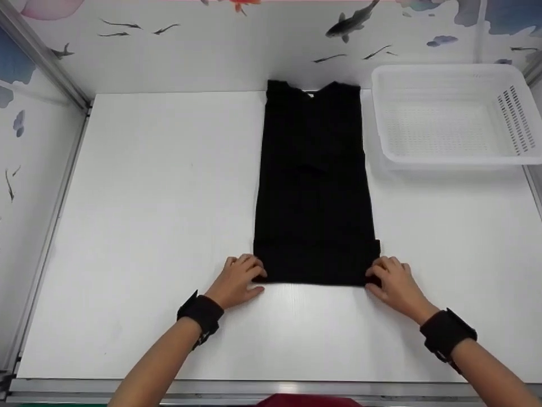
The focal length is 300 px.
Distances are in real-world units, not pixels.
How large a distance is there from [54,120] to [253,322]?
0.717 m

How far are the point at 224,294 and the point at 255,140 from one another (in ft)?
1.301

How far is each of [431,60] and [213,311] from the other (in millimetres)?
765

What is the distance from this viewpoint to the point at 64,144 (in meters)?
0.809

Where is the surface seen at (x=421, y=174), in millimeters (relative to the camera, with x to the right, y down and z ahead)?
(364, -71, 729)

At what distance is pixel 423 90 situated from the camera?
2.498 feet

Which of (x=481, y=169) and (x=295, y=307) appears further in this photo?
(x=481, y=169)

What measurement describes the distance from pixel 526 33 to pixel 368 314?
2.371 ft

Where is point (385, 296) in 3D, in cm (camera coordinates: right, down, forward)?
(21.2, 17.2, 55.7)

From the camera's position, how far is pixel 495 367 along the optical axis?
41.2cm

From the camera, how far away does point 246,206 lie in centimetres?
70.0

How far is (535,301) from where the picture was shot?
1.984 feet

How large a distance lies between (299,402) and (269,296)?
194mm

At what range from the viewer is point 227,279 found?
0.571 meters

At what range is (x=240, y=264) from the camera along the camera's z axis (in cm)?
59.2

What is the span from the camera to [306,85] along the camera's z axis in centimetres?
81.7

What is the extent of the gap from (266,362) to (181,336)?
0.194 metres

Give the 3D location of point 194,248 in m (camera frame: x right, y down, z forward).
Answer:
(-0.169, 0.099, 0.663)

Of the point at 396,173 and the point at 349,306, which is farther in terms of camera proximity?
the point at 396,173

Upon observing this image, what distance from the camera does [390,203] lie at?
70.1 cm
